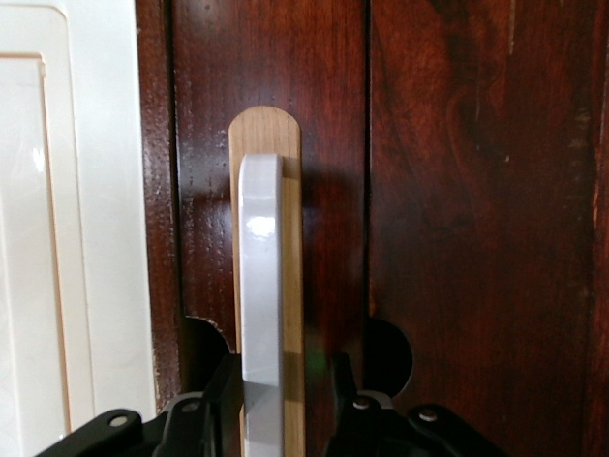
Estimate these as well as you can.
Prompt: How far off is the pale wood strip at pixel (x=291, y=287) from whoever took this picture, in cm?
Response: About 15.4cm from the camera.

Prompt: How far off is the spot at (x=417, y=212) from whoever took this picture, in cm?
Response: About 15.9cm from the camera.

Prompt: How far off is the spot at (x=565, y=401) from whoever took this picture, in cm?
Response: About 16.7cm from the camera.

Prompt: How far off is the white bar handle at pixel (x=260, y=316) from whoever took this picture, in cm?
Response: About 13.4cm from the camera.

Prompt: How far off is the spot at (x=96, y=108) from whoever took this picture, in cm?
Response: About 15.7cm from the camera.

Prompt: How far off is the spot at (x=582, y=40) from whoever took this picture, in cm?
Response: About 15.1cm from the camera.

